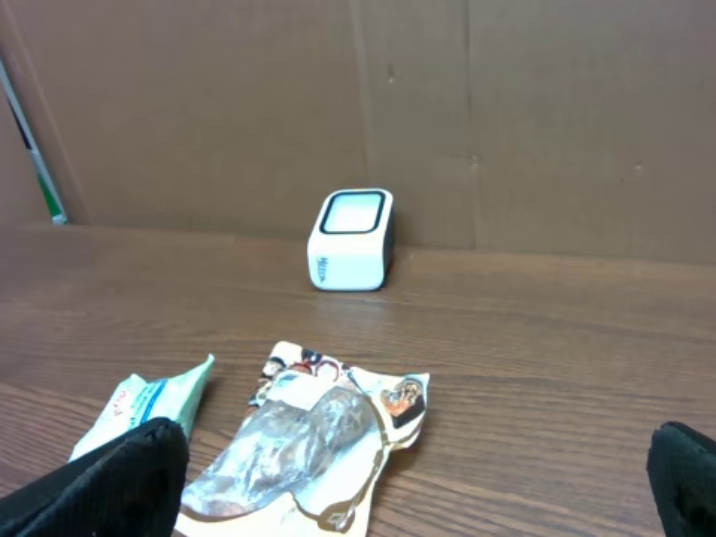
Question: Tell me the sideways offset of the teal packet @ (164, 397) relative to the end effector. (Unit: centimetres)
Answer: The left/right displacement of the teal packet @ (164, 397) relative to the tool tip is 19.7 cm left.

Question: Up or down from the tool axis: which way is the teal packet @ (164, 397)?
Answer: For pointing at the teal packet @ (164, 397), the required vertical shift in the tool frame is down.

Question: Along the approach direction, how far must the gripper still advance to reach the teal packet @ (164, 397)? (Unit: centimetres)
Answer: Along the gripper's pointing direction, the teal packet @ (164, 397) lies ahead of the fingertips by 21.9 cm.

